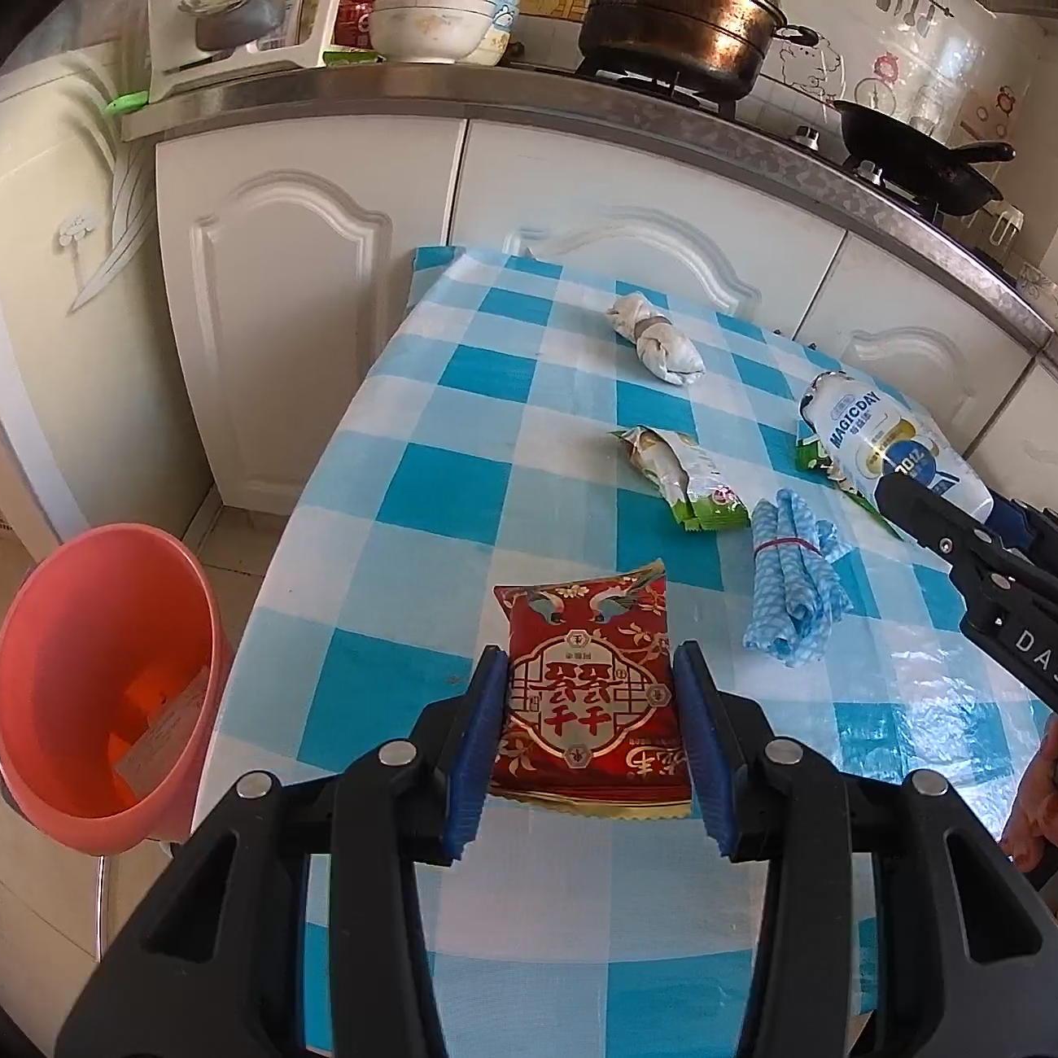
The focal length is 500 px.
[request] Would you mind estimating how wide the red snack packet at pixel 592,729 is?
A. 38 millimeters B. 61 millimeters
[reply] A. 38 millimeters
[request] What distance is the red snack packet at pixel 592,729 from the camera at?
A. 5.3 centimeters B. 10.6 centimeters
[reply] B. 10.6 centimeters
